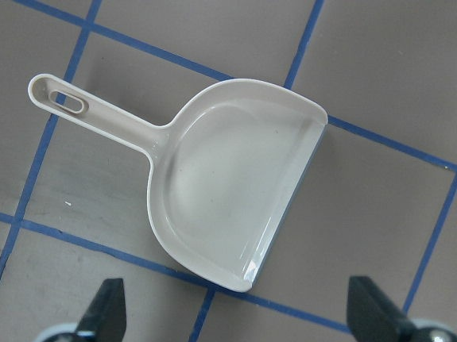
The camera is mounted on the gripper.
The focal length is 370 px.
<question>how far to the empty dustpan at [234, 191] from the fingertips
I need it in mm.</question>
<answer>around 280 millimeters</answer>
